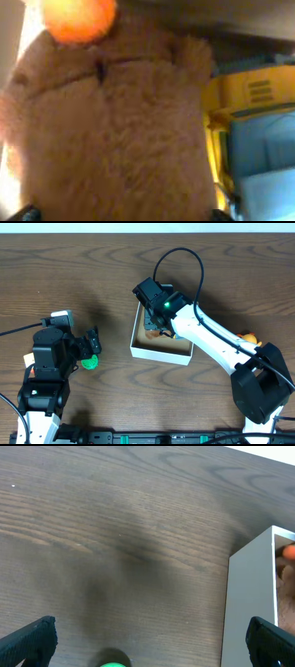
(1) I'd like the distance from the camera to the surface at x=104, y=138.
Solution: 8.3 cm
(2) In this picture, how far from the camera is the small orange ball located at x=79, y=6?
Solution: 8.4 cm
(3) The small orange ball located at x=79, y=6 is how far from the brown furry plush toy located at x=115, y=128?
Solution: 3.4 cm
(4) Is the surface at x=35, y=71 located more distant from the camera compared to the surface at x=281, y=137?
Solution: no
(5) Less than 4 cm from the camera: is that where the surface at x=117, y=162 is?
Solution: no
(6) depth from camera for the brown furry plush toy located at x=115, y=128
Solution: 8.4 cm
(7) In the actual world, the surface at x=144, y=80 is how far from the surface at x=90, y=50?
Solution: 1.8 cm
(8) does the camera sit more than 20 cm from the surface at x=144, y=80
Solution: no
